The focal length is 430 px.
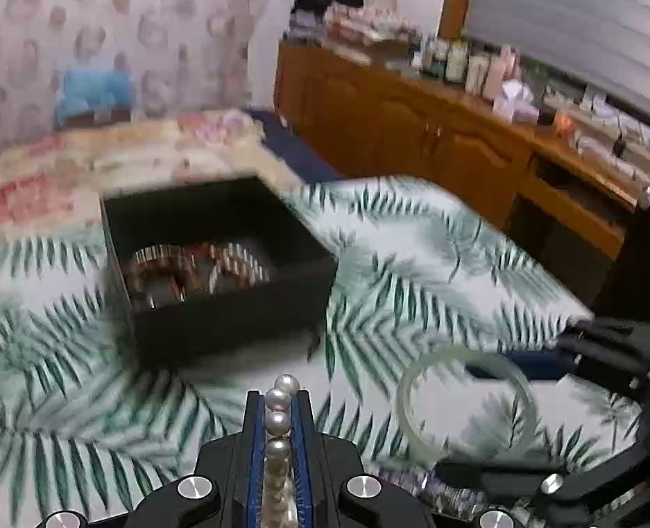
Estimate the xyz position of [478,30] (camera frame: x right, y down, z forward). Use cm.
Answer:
(73.6, -109.2, 168.8)

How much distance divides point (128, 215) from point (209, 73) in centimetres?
197.6

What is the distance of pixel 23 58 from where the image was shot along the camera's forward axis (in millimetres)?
1404

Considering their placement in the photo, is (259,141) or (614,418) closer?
(614,418)

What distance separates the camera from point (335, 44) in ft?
5.960

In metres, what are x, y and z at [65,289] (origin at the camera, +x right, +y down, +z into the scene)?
(-0.190, 0.016, 0.273)

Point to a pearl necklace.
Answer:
(277, 471)

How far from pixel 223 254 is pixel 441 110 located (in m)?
1.348

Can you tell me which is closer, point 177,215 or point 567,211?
point 177,215

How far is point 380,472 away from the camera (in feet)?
0.699

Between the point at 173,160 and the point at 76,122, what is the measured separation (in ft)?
2.806

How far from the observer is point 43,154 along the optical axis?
1077 millimetres

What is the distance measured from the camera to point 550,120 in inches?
55.09

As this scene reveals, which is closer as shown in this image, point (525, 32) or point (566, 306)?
point (566, 306)

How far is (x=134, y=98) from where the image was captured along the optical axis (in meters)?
1.849

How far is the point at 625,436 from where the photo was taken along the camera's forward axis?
0.259m

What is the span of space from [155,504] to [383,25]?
6.210 feet

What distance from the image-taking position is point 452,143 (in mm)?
1426
